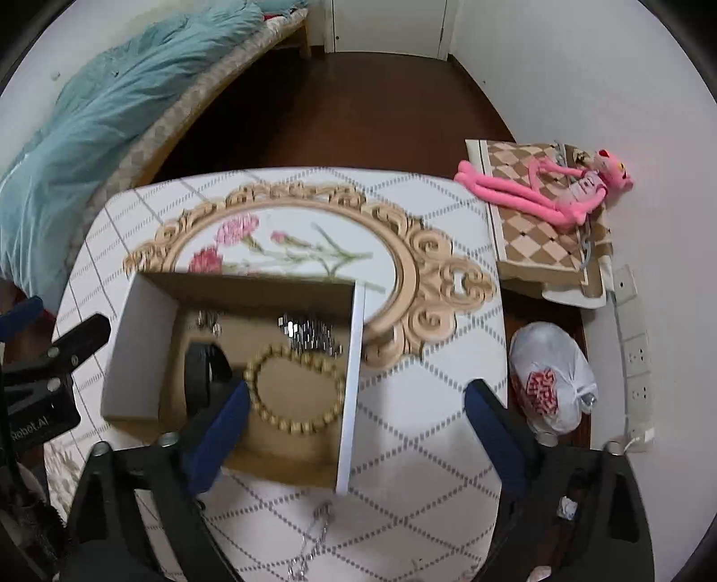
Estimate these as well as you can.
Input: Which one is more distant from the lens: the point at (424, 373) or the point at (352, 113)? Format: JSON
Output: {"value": "point at (352, 113)"}
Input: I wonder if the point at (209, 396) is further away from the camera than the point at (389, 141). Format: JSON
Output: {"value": false}
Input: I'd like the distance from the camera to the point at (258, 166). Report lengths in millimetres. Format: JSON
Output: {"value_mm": 913}
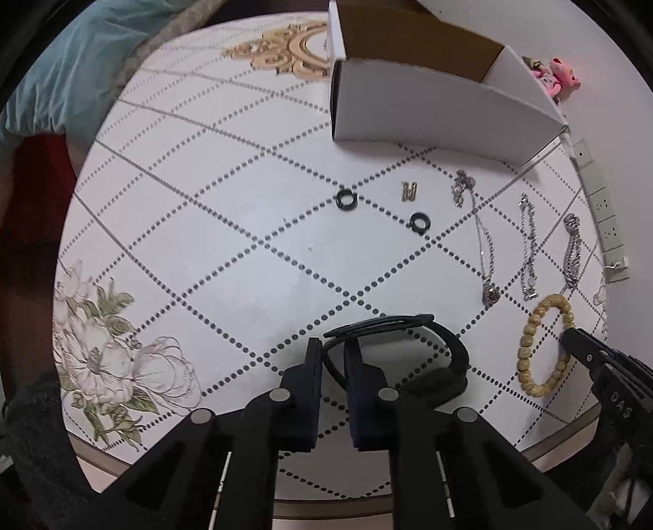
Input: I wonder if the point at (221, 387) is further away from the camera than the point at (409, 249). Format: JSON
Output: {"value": false}
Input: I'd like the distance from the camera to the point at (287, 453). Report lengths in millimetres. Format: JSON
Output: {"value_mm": 120}
